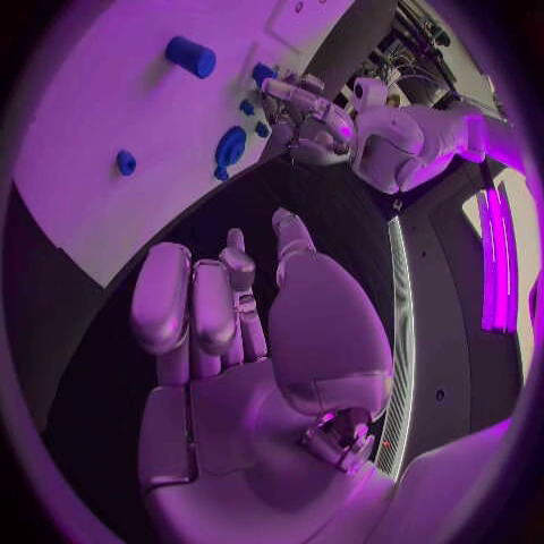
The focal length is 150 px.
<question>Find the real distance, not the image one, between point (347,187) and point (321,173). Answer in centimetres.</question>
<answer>Roughly 48.9 centimetres in a straight line.</answer>
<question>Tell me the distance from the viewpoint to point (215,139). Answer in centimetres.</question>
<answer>Roughly 17.6 centimetres from the viewpoint.</answer>
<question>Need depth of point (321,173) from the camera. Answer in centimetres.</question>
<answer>About 130.8 centimetres from the camera.</answer>
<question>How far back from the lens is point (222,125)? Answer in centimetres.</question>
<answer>Depth: 16.3 centimetres.</answer>
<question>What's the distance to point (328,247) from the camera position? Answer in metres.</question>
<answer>Estimated at 0.968 metres.</answer>
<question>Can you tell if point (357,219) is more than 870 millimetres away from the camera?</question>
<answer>Yes</answer>
